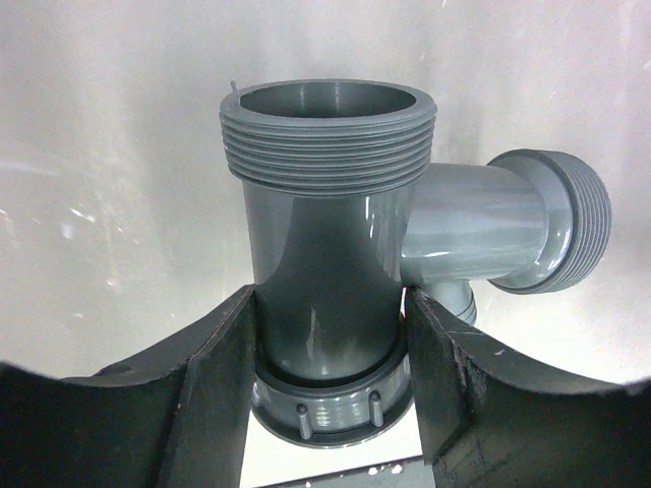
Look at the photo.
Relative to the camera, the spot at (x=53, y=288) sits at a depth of 195 mm.
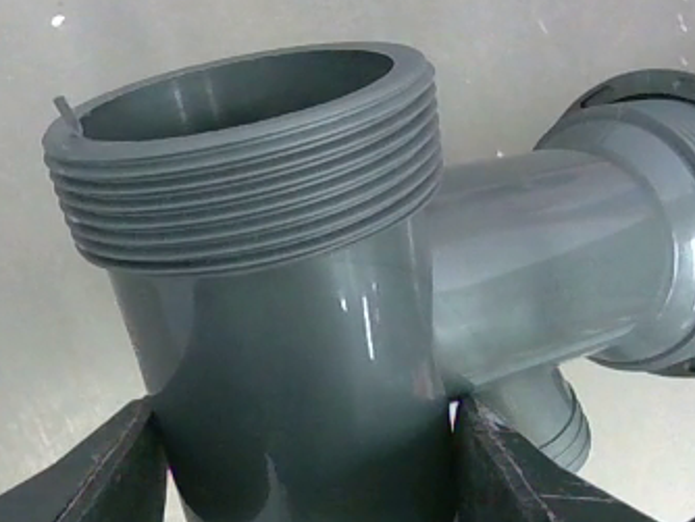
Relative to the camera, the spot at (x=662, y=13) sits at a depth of 357 mm.
